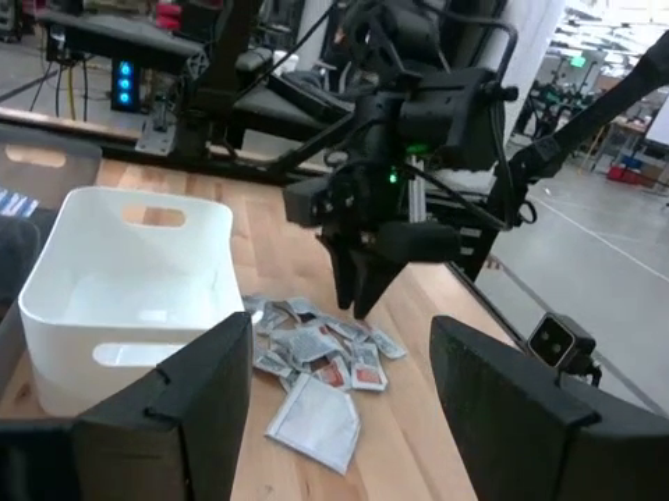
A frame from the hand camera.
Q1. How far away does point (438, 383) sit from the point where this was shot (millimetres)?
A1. 102

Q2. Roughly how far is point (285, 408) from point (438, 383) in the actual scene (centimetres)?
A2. 24.5

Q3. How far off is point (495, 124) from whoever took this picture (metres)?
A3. 0.340

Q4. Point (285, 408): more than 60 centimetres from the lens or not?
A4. No

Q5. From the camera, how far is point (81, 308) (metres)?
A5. 0.350

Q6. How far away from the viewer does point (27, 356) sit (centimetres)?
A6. 28.6

